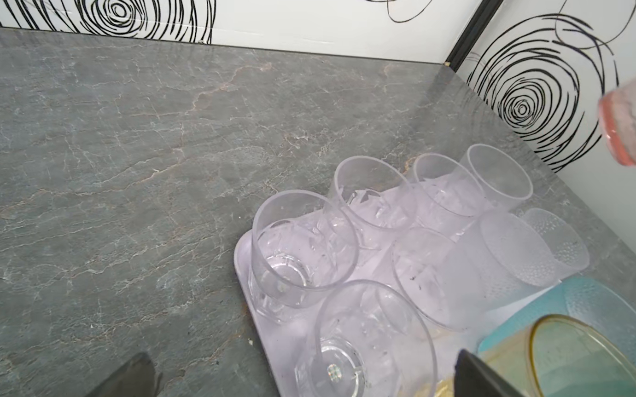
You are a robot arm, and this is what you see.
* **measured depth of the tray located at column 270, row 340:** 26.9 cm
* **point-to-point distance the surface at column 352, row 49–the tray located at column 270, row 340:** 61.1 cm
* **the surface at column 508, row 171 range from camera:** 39.8 cm
* **the surface at column 501, row 243 depth value:** 29.3 cm
* **true distance the surface at column 50, row 130 to the surface at column 77, row 134:** 2.6 cm
* **depth at the surface at column 77, row 134:** 33.5 cm
* **the surface at column 528, row 245 ↔ the surface at column 508, row 171 distance:** 12.7 cm
* **spatial distance the surface at column 501, row 243 to the surface at column 358, row 395:** 18.0 cm
